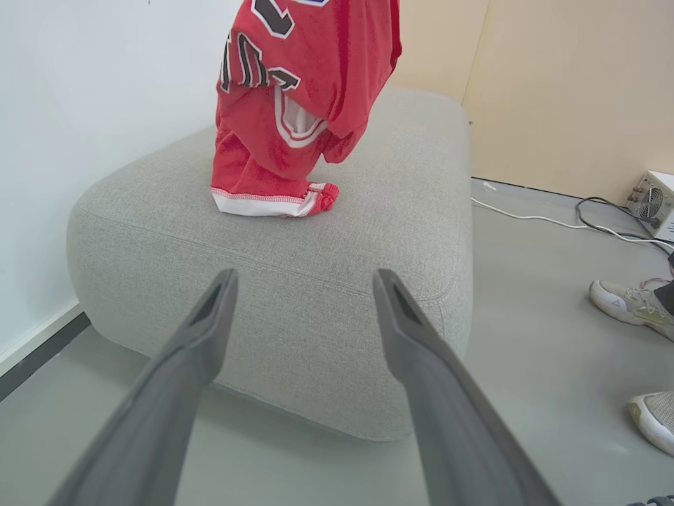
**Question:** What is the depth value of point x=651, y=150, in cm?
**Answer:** Its depth is about 127.3 centimeters.

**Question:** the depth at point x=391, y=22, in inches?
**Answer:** I'd say 12.2 inches.

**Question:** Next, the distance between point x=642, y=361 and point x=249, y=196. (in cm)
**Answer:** It comes to 89.2 centimeters.

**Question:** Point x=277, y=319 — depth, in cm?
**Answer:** Around 37.5 centimeters.

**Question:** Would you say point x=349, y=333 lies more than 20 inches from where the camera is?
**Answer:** no

